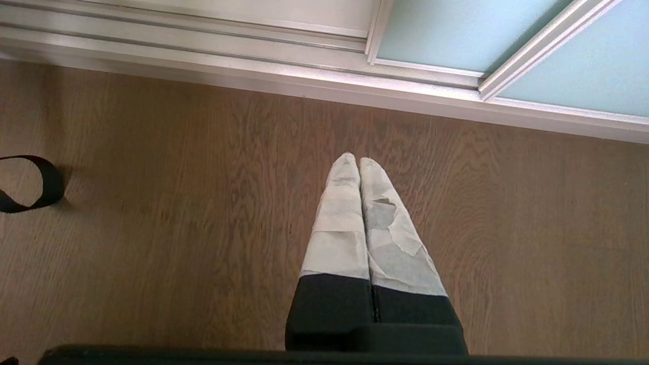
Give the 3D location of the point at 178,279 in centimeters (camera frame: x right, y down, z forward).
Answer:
(-26.9, 17.2, 59.0)

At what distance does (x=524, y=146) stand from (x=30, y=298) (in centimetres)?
96.1

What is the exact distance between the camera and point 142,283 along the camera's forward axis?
1.925 ft

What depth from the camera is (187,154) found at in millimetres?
617

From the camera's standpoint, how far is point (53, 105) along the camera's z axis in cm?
62.0

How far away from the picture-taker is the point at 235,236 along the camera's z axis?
1.978 ft

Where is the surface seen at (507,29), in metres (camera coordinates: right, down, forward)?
(0.243, -0.208, 0.433)

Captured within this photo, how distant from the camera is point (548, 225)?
2.074 ft

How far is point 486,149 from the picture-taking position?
63.4 centimetres

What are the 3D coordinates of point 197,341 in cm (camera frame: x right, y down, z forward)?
(-22.5, 27.5, 56.5)

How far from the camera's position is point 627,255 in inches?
25.07

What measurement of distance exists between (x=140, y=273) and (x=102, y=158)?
228 millimetres

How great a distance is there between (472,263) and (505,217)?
0.111 meters

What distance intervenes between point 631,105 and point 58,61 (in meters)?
1.014

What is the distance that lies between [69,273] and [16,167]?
22.6 centimetres

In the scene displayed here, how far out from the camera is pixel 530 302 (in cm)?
61.8

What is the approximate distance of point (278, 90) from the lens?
62.7cm

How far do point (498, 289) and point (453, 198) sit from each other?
193mm
